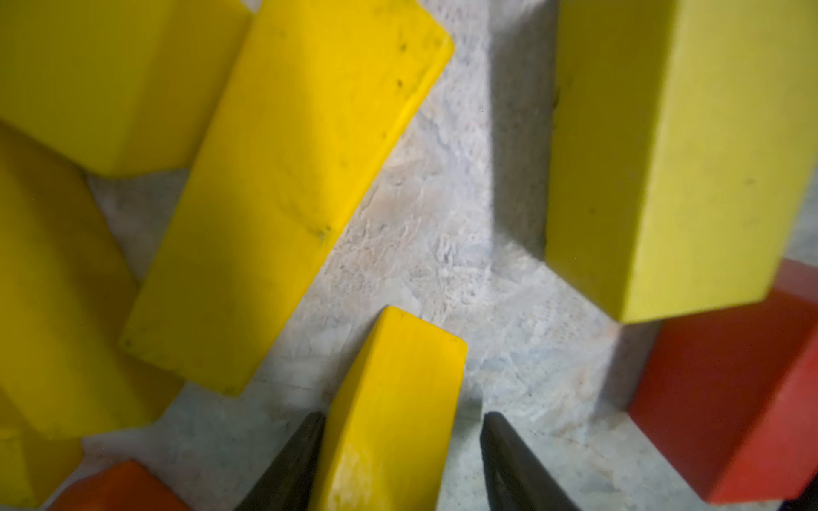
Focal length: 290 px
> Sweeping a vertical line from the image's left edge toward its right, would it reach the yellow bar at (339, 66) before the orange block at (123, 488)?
no
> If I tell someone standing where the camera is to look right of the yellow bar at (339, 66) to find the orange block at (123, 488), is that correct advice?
no
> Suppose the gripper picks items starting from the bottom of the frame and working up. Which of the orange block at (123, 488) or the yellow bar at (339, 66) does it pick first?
the orange block
